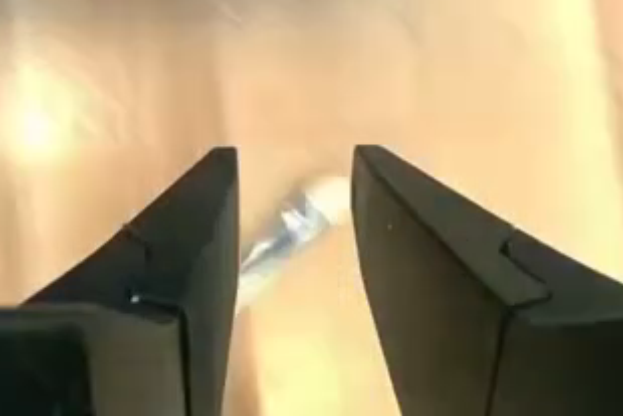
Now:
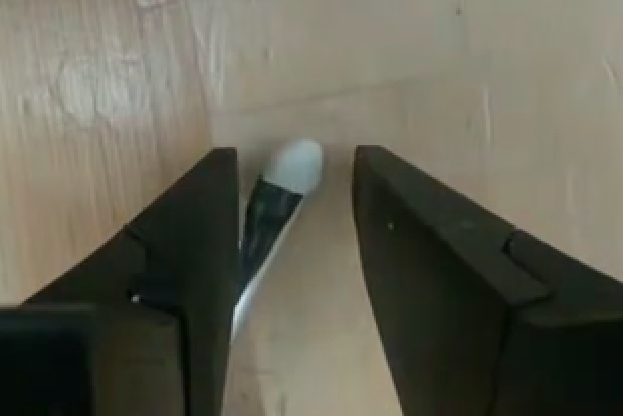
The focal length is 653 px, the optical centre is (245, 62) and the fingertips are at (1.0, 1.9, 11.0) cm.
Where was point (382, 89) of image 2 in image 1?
[359, 123]
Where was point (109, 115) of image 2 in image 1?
[144, 134]
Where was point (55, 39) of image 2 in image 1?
[106, 72]
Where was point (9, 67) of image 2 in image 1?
[66, 91]
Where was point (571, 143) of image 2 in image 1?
[502, 177]
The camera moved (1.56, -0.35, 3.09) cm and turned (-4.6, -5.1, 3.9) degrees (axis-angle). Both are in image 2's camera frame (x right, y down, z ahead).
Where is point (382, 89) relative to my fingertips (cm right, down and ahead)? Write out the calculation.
Match in image 1: (359, 123)
Lens distortion: small
Corrected for the turn = (359, 123) rotated by (4.6, 5.1, -3.9) degrees = (422, 61)
Shift in x = 422 - 382 = 40 px
Pixels from centre = 422 - 245 = 177 px
Depth = (focal length * move right - pixels from centre * move ahead) / shift = (653 * 1.56 - 177 * 3.09) / 40 = (1018.68 - 546.93) / 40 = 471.75 / 40 = 11.8 cm
Right of the camera = (x - centre x) * depth / focal length = (382 - 245) * 11.8 / 653 = 2.5 cm
Down from the camera = (y - centre y) * depth / focal length = (89 - 62) * 11.8 / 653 = 0.5 cm
From the fingertips = (right, down, depth) - fingertips = (2.5, 0.5, 11.8) - (1.0, 1.9, 11.0) = (1.5, -1.4, 0.8) cm
If I closed now, would that point be between the fingertips? maybe
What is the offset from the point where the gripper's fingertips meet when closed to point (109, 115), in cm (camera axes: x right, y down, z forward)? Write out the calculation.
Match in image 1: (144, 134)
Lens distortion: small
Corrected for the turn = (144, 134) rotated by (4.6, 5.1, -3.9) degrees = (207, 85)
Shift in x = 207 - 109 = 98 px
Pixels from centre = 207 - 245 = -38 px
Depth = (focal length * move right - pixels from centre * move ahead) / shift = (653 * 1.56 - (-38) * 3.09) / 98 = (1018.68 - (-117.42)) / 98 = 1136.1 / 98 = 11.6 cm
Right of the camera = (x - centre x) * depth / focal length = (109 - 245) * 11.6 / 653 = -2.4 cm
Down from the camera = (y - centre y) * depth / focal length = (115 - 62) * 11.6 / 653 = 0.9 cm
From the fingertips = (right, down, depth) - fingertips = (-2.4, 0.9, 11.6) - (1.0, 1.9, 11.0) = (-3.4, -1.0, 0.6) cm
If I closed now, would that point be between the fingertips? maybe
